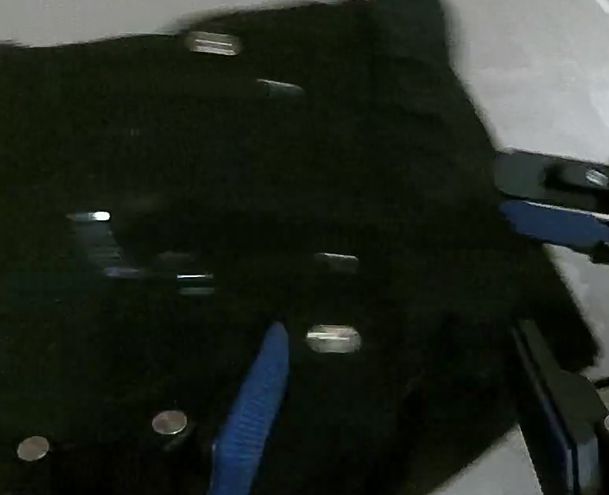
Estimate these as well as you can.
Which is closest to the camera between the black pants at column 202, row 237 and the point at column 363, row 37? the black pants at column 202, row 237
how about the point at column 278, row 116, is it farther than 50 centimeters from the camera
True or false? false
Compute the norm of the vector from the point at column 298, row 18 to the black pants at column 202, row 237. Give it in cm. around 15.2 centimeters
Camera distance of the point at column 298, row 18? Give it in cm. around 26.7 centimeters
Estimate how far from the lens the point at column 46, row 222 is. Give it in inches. around 7.1 inches
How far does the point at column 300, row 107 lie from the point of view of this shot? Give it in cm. around 23.9 centimeters
